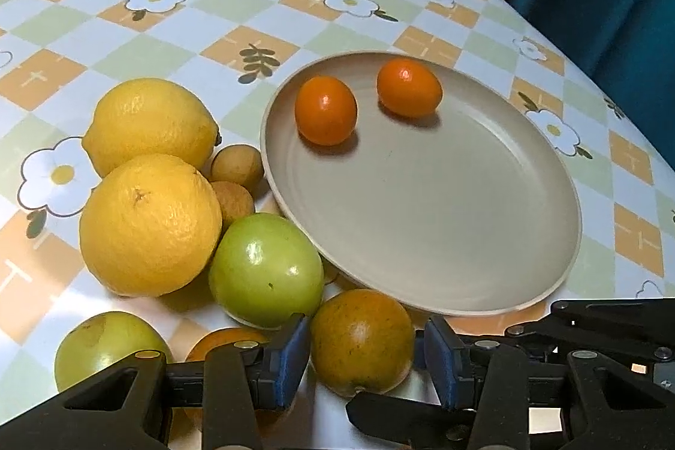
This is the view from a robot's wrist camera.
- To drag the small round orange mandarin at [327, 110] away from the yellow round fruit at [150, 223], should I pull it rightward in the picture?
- Yes.
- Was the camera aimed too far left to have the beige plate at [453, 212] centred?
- Yes.
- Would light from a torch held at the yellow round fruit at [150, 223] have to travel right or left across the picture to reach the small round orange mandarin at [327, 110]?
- Right.
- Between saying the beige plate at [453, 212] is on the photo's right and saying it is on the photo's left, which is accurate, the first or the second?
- The first.
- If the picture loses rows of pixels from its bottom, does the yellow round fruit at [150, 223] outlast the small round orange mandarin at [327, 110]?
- No.
